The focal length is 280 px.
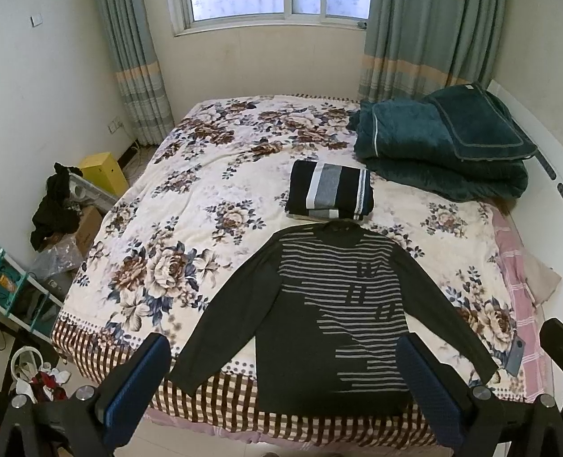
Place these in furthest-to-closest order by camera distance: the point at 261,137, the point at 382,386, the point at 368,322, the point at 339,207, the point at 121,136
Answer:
1. the point at 121,136
2. the point at 261,137
3. the point at 339,207
4. the point at 368,322
5. the point at 382,386

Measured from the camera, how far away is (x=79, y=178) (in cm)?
125.9

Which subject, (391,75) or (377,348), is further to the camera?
(391,75)

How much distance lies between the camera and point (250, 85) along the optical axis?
1731 millimetres

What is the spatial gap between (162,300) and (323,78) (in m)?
1.614

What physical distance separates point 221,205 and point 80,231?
97.4 centimetres

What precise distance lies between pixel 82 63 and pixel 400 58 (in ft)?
6.953

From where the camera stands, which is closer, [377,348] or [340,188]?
[377,348]

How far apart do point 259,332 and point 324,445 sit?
0.357 metres

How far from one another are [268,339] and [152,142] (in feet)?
6.701

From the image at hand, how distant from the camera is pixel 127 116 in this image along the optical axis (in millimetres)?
1929

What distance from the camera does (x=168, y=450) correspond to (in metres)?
0.784

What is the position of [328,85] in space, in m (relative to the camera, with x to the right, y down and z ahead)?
(0.312, -0.968, 1.631)

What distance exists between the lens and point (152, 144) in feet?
6.806

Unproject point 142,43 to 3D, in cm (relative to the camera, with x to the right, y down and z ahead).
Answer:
(-95.9, -133.7, 140.4)

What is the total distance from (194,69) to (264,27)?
0.615 metres

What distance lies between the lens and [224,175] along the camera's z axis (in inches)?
43.43

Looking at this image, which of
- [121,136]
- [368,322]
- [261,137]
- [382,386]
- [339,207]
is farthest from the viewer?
[121,136]

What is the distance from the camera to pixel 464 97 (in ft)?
3.216

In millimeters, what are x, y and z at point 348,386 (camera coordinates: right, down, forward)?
(170, 389, 577)

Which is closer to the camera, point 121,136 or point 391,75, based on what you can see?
point 391,75

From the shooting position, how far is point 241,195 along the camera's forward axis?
1021mm

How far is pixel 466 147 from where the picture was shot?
0.832 m
